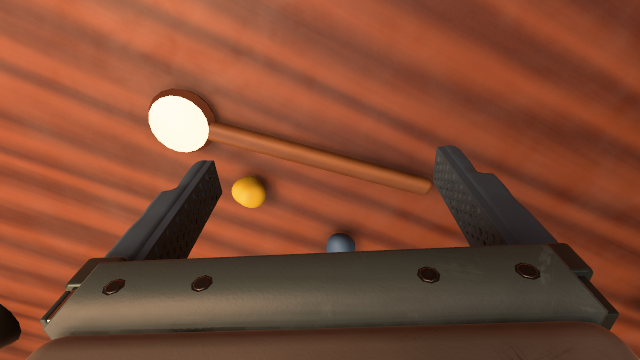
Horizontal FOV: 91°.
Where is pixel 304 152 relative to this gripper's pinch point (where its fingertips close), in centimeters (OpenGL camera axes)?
(-1.6, 2.0, -12.5)

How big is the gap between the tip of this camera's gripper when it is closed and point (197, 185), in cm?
6.2

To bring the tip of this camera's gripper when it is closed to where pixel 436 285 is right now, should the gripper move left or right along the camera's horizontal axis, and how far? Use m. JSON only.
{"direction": "right", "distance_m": 0.022}

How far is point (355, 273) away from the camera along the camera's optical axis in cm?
7.1

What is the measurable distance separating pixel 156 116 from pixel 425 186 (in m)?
0.25

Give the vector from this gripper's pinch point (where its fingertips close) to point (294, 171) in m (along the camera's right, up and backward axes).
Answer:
(-0.027, 0.003, -0.150)

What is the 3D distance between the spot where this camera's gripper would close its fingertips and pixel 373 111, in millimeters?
138

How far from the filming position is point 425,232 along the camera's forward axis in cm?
34.9

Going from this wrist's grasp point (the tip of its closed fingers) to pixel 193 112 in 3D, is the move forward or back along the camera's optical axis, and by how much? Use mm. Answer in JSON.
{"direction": "forward", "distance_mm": 107}

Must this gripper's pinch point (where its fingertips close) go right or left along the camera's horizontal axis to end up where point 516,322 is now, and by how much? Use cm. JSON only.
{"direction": "right", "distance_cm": 3.5}

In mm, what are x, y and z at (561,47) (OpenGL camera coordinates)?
(192, 105, -252)

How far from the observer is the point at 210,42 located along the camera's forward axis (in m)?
0.26

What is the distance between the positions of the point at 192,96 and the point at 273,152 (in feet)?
0.27

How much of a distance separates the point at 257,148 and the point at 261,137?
0.01 meters

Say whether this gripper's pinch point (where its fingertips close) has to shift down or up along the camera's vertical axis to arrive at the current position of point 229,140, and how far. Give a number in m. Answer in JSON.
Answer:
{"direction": "up", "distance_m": 0.030}

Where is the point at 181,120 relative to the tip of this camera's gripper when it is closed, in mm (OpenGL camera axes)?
(-122, 46, -111)

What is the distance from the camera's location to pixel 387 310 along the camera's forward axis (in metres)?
0.06

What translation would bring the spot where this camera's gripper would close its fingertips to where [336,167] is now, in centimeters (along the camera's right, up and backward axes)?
(1.3, 0.7, -13.1)

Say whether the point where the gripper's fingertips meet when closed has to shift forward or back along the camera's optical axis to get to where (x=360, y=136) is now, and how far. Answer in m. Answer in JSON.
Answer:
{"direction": "forward", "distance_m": 0.130}

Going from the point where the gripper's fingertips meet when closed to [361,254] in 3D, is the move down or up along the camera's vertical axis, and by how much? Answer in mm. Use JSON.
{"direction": "down", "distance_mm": 23}
